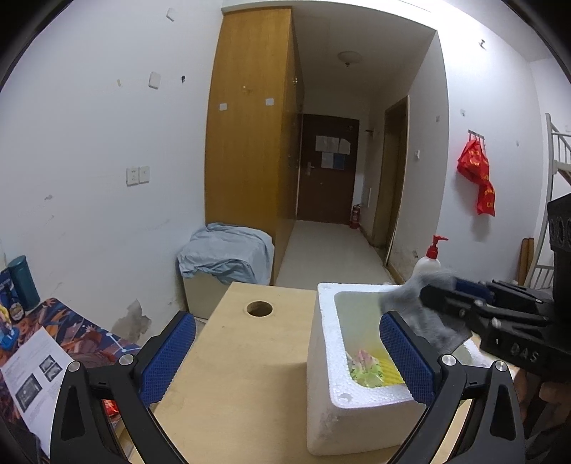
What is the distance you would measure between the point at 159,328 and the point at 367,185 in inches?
142.78

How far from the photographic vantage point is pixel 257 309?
0.504 meters

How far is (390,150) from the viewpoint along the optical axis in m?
2.504

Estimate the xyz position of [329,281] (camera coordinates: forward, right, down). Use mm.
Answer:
(2142, 429, 322)

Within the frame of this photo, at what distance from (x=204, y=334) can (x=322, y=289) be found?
0.269 metres

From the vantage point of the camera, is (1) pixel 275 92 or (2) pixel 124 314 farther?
(1) pixel 275 92

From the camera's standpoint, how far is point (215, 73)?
1.267m

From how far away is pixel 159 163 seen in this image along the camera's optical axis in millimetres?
1012

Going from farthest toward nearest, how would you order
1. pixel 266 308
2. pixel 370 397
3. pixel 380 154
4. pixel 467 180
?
pixel 380 154 > pixel 467 180 > pixel 266 308 > pixel 370 397

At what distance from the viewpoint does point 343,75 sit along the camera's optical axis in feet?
8.092

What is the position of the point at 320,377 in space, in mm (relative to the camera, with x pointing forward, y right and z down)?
(186, 33, 126)

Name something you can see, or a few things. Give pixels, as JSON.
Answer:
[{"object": "teal cup", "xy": [23, 284]}]

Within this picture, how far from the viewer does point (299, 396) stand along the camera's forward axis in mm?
282

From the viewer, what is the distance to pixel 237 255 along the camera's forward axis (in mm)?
1325

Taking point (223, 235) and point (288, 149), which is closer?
point (223, 235)

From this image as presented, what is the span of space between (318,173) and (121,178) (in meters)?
3.585

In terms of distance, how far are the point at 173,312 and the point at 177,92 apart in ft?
4.706

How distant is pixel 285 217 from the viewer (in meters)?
2.309
